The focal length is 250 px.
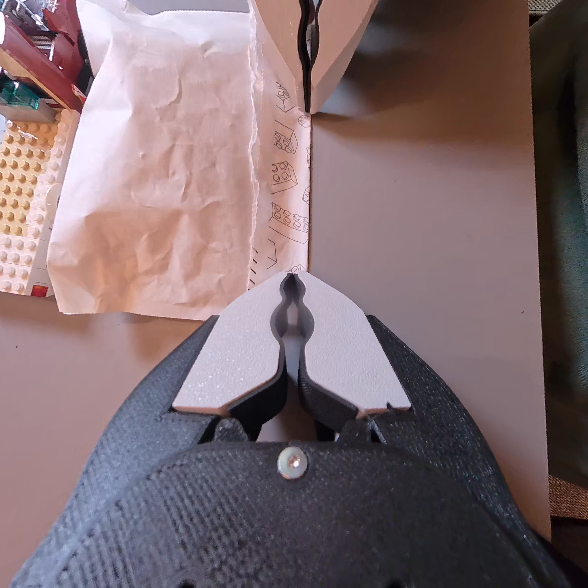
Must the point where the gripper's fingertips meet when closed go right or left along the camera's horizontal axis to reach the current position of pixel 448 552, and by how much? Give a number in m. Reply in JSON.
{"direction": "right", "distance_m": 0.025}

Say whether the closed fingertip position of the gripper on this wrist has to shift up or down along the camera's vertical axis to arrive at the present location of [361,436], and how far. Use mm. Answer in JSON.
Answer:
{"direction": "down", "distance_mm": 42}

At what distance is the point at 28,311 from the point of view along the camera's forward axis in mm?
158

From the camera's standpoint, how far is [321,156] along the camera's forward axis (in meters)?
0.154

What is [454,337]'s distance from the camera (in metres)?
0.135

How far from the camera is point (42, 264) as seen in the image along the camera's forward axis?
0.141 meters

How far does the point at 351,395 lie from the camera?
67 mm

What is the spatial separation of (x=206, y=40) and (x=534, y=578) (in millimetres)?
224

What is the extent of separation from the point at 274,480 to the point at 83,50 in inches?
9.91

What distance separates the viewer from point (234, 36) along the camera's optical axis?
142mm

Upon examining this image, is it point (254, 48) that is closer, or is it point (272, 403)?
point (272, 403)

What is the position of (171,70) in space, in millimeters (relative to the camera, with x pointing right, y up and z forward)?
(-62, 114, 125)

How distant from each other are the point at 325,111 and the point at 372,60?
1.79 inches

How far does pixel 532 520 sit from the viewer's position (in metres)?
0.121

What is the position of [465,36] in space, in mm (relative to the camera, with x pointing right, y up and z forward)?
(107, 161, 154)

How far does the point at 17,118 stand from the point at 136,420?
0.212m

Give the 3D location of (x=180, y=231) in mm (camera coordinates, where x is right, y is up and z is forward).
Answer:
(-59, 32, 128)

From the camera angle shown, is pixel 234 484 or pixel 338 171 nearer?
pixel 234 484

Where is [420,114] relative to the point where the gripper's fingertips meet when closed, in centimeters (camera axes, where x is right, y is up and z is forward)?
(7.8, 10.1, 0.7)

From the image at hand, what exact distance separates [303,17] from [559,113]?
6.06 inches

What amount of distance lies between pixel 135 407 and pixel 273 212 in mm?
121

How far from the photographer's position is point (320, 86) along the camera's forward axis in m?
0.138

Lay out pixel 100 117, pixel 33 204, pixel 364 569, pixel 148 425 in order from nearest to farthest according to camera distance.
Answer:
pixel 364 569, pixel 148 425, pixel 100 117, pixel 33 204

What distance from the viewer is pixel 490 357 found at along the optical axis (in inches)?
5.19

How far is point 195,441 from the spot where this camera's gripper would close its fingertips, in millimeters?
100

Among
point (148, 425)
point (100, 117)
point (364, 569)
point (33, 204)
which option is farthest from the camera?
point (33, 204)
